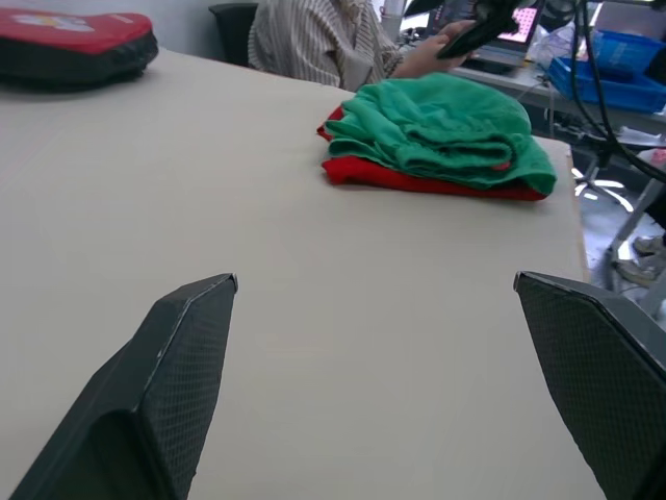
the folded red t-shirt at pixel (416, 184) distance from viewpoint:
15.9 inches
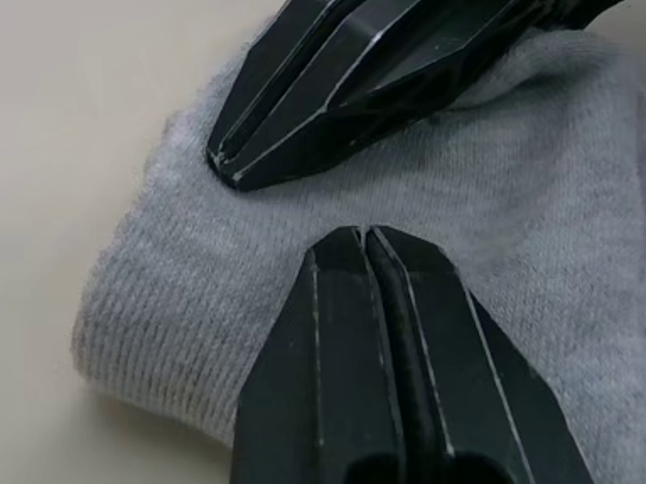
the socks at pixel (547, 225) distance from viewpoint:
4.2 inches
